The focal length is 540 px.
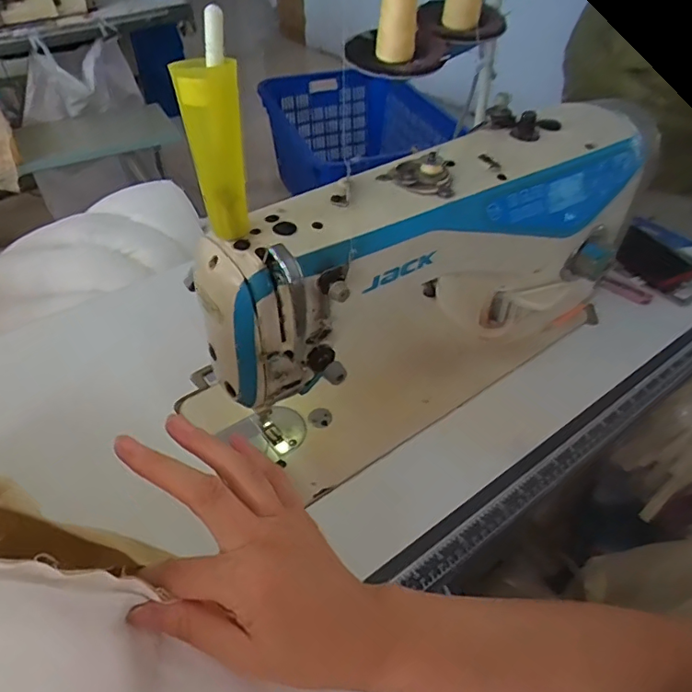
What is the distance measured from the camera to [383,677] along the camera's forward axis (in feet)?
0.89

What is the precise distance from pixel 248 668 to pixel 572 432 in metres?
0.40

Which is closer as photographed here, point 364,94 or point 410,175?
point 410,175

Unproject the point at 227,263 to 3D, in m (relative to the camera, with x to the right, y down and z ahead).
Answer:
(-0.083, -0.058, 0.377)

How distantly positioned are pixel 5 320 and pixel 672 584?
3.170 ft

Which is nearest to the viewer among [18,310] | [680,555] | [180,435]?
[180,435]

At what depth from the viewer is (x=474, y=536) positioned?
47.2cm

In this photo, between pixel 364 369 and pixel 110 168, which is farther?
pixel 110 168

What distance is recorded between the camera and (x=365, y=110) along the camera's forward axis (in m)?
2.35

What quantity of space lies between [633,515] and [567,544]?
298 millimetres

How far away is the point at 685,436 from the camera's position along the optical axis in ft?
2.37

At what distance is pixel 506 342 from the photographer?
1.975 ft

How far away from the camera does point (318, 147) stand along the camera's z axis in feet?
7.02

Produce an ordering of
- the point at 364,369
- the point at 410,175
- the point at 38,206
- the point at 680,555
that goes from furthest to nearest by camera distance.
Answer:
1. the point at 38,206
2. the point at 680,555
3. the point at 364,369
4. the point at 410,175

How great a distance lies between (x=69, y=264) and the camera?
2.639ft

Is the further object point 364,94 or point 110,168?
point 364,94

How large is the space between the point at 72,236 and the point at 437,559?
0.74 meters

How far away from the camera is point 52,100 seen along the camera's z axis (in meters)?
1.63

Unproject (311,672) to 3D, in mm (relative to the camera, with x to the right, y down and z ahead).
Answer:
(-17, 160, 263)

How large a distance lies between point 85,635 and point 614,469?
0.79 metres

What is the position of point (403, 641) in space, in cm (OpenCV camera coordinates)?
(2.9, 15.0, 27.2)

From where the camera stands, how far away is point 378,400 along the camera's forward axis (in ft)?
1.88

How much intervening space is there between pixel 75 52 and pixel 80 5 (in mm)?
129
